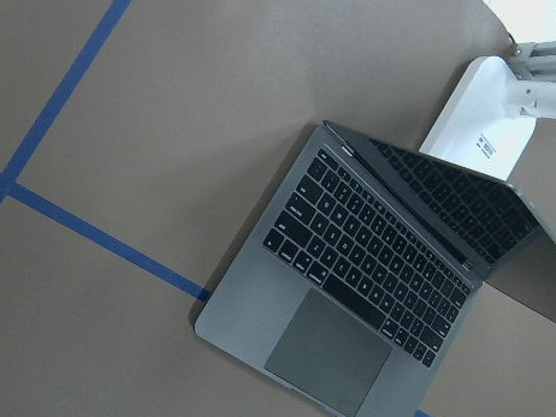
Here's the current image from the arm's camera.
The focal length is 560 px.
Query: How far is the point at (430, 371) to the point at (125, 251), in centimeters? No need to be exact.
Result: approximately 38cm
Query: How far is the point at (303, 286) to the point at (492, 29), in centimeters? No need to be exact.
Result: approximately 34cm
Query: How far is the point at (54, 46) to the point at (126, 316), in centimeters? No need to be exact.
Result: approximately 21cm
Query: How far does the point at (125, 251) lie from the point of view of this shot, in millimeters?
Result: approximately 420mm
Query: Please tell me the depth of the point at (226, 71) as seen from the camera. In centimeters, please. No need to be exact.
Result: approximately 44cm
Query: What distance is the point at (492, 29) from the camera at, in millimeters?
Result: approximately 610mm
